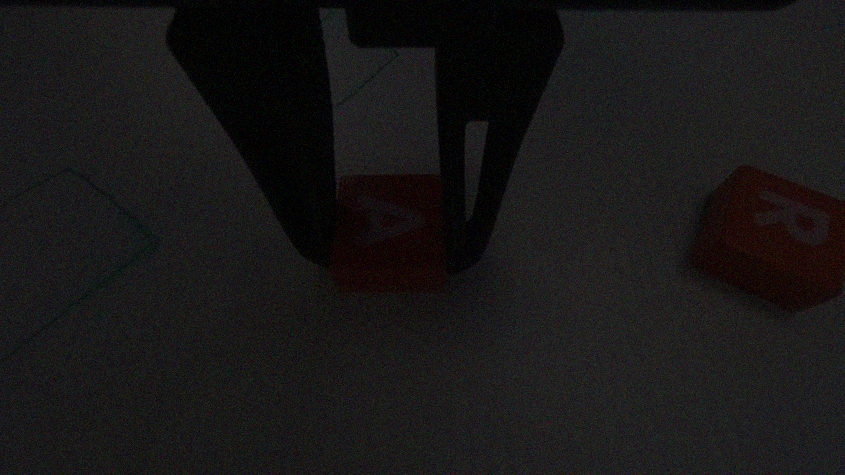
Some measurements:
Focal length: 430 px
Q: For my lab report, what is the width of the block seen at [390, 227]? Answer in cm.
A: 3
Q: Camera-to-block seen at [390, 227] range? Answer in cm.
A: 11
